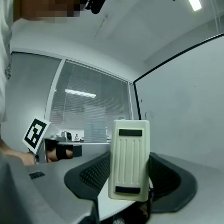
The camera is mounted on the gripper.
Operator: How far off is the spot at pixel (x=145, y=40) from the eraser at pixel (x=129, y=158)?
Robot: roughly 114.5 inches
Operator: How far is the eraser at pixel (x=129, y=158) from me, looking through this camera?
Robot: roughly 3.6 inches
Operator: between the spot at pixel (x=165, y=96) and the spot at pixel (x=127, y=46) which is further from camera
Robot: the spot at pixel (x=127, y=46)
